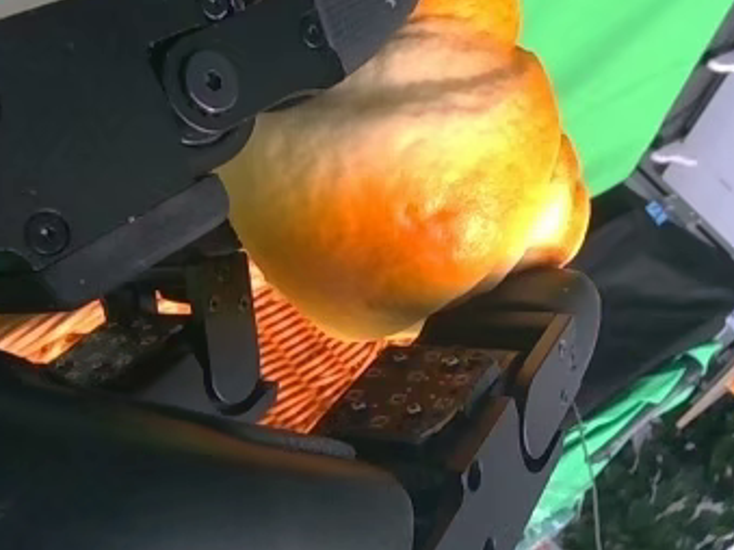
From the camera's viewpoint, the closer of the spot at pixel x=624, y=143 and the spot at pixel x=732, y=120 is the spot at pixel x=624, y=143.
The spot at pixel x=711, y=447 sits 4.78 m from the camera.
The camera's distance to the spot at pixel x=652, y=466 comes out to 4.72 m.
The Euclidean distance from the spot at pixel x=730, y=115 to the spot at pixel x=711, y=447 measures 2.73 m.
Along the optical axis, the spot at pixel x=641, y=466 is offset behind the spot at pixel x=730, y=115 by 2.04 m.
